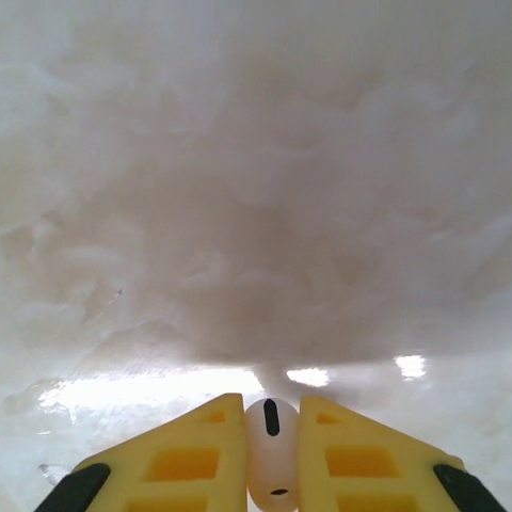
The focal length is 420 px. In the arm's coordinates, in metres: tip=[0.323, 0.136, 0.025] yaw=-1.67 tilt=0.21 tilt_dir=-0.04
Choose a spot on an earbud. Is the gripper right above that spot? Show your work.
Earbud: at (271, 461)
Going straight down, the gripper lands at: (274, 406)
Offset right in the picture ≈ 0.000 m
Offset up in the picture ≈ -0.004 m
Picture right, in the arm's axes = (cos(yaw), sin(yaw)) = (cos(-1.67), sin(-1.67)) = (-0.099, -0.995)
Picture up, in the arm's axes = (-sin(yaw), cos(yaw)) = (0.995, -0.099)
Move = offset right × picture right + offset up × picture up = 0.000 × (-0.099, -0.995) + (-0.004) × (0.995, -0.099) = (-0.004, 0.000) m
Target = tip + move = (0.323, 0.136) + (-0.004, 0.000) = (0.319, 0.136) m
Distance to move = √((-0.004)² + 0.000²) = 0.004 m
Lined up (within 0.02 m)? 0.004 < 0.02, so yes
